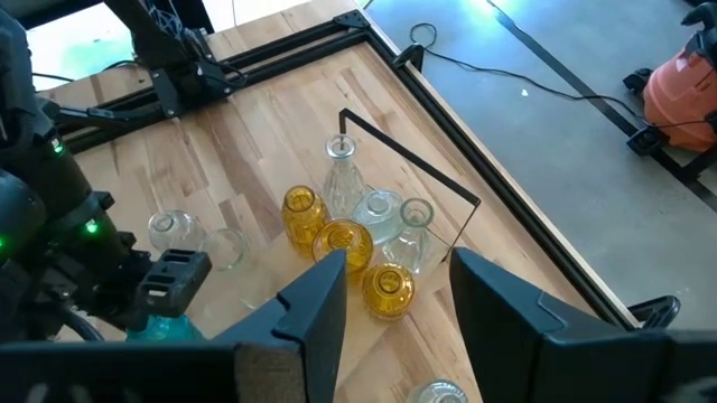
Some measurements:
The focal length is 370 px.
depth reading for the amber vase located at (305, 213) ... 16.8 inches
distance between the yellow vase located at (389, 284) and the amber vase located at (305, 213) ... 5.0 inches
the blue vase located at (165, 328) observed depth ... 13.7 inches
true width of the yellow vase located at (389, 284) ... 2.3 inches
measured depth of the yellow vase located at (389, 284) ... 15.5 inches
